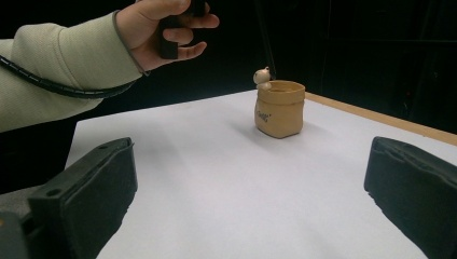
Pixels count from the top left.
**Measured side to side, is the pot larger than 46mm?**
Yes

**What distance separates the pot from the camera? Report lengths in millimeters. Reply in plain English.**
The camera is 358mm from the pot.

